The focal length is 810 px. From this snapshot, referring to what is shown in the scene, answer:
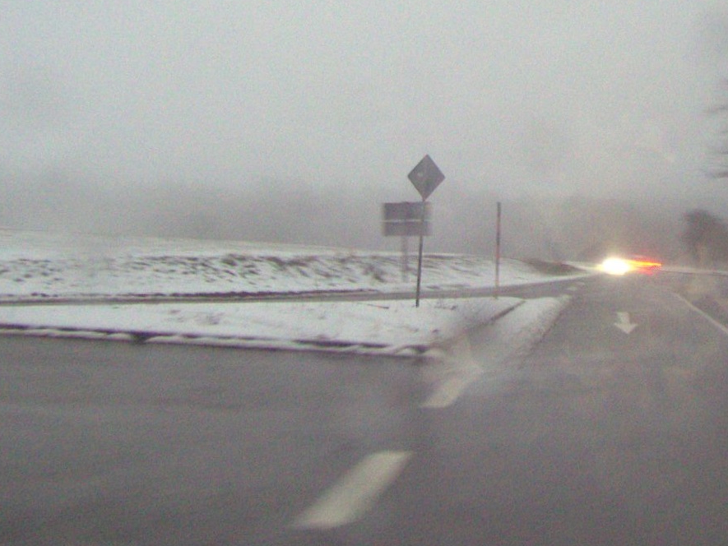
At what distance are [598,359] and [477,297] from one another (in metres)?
7.66

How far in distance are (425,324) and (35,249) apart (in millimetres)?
20946

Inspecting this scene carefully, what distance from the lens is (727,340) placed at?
1166 centimetres

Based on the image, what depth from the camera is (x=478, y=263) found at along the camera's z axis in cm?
4615

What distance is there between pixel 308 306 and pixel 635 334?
17.4 feet

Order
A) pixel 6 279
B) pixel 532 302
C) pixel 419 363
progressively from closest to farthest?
pixel 419 363
pixel 532 302
pixel 6 279

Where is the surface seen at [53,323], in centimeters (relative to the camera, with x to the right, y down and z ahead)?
(-419, 64, 1174)

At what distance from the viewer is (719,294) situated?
56731 millimetres

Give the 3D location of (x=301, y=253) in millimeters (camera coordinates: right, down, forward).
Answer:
(-2267, -717, 31152)

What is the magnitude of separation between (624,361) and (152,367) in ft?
20.1

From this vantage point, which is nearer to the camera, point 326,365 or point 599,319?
point 326,365

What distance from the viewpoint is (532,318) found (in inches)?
576

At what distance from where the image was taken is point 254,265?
91.2ft

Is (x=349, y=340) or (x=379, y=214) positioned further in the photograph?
(x=379, y=214)

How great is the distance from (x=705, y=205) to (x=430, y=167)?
158 feet

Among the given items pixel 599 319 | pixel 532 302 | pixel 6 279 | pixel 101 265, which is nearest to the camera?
pixel 599 319

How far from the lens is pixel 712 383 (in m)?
8.06

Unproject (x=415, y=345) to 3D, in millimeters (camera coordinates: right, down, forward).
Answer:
(669, 880, 10295)

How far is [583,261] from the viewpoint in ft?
194

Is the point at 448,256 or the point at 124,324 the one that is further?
the point at 448,256

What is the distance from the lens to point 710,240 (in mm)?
56918

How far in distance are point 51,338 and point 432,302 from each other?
20.8ft

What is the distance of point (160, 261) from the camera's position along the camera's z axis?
83.7ft
